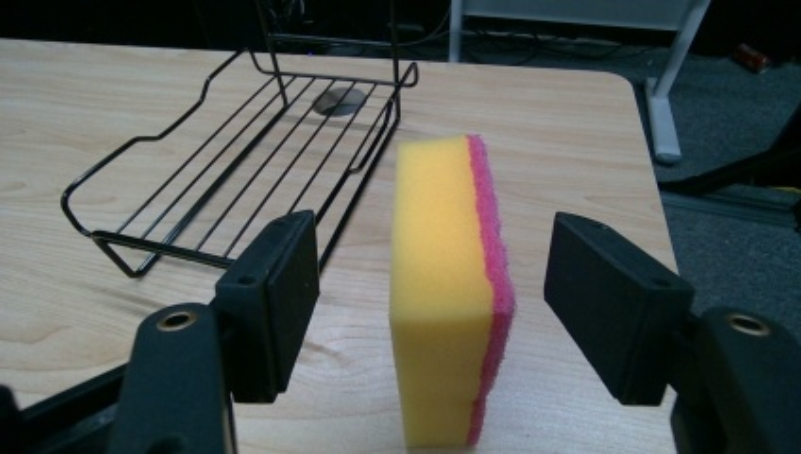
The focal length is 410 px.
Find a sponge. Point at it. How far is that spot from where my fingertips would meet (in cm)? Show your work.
Where the fingertips would meet: at (431, 258), depth: about 11.2 cm
Sponge: at (452, 294), depth: about 9.6 cm
Forward = object depth - fingertip depth = 9.6 - 11.2 = -1.6 cm
Right of the fingertips: about 0.4 cm
Down from the fingertips: about 0.7 cm
Distance = sqrt(forward^2 + right^2 + down^2) = sqrt((-1.6)^2 + 0.4^2 + 0.7^2) = 1.8 cm
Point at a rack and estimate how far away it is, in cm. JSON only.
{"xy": [301, 127], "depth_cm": 34.2}
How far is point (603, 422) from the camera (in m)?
0.176
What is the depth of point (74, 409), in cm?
6.0
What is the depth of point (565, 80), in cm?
36.9
